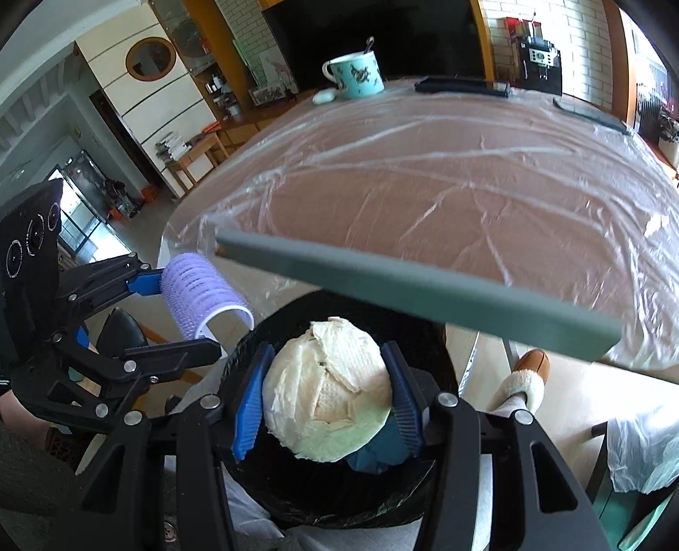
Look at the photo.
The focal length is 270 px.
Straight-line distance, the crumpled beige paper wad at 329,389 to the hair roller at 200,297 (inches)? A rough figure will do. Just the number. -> 3
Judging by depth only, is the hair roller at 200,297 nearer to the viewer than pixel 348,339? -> no
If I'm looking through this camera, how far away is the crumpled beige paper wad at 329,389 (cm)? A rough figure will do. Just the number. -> 9
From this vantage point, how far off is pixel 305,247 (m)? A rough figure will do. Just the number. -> 0.17
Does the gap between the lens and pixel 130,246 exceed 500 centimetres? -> no
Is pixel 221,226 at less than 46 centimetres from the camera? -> yes
